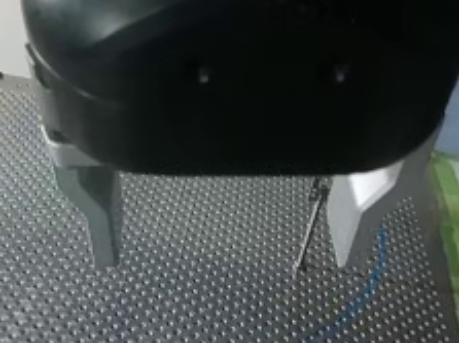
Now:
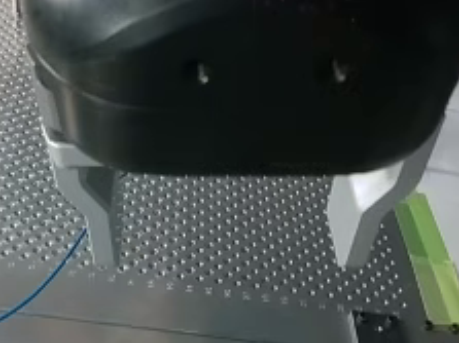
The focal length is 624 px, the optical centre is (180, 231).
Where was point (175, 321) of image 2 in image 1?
out of view
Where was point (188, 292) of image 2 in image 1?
out of view
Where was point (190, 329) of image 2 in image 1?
out of view
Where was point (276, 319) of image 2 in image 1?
out of view
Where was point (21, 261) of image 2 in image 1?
out of view
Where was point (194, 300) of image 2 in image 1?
out of view
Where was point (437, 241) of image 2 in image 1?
out of view
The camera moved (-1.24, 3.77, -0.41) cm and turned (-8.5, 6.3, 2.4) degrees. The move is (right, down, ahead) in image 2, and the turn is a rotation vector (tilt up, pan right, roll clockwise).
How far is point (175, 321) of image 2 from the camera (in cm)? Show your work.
Match in image 1: out of view, so can't triangulate
Depth ≈ 60.4 cm
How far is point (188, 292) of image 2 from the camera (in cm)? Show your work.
Match in image 1: out of view, so can't triangulate
Depth ≈ 63.1 cm
